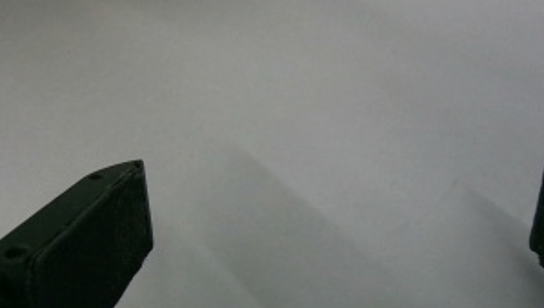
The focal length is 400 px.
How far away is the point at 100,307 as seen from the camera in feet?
0.236

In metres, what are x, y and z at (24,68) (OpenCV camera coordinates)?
(-0.099, -0.034, 0.165)

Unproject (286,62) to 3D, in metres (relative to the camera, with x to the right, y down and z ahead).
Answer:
(0.005, -0.033, 0.142)

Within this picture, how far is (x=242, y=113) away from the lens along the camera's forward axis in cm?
13.5

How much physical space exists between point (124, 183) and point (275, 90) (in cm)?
7.0

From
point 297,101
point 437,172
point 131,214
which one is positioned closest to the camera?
point 131,214

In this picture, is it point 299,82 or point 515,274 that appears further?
point 299,82

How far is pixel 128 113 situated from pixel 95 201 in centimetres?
7.8

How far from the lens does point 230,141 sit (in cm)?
13.1

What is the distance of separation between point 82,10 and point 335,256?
14.9 centimetres

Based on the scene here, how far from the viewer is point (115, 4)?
0.568 ft

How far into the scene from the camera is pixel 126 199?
0.081 m

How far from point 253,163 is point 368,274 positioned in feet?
0.158

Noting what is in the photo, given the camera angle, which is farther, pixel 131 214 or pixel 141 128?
pixel 141 128

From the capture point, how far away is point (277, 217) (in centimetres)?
11.7

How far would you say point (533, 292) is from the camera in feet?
0.311

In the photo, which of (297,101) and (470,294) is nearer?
(470,294)

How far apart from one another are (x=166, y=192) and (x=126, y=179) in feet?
0.153

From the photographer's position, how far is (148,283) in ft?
0.378

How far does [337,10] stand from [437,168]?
73mm

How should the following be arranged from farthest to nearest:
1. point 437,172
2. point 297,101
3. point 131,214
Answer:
1. point 297,101
2. point 437,172
3. point 131,214

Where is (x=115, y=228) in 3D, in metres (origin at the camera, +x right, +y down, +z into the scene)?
(-0.029, 0.014, 0.077)

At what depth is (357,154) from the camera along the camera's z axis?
121 millimetres
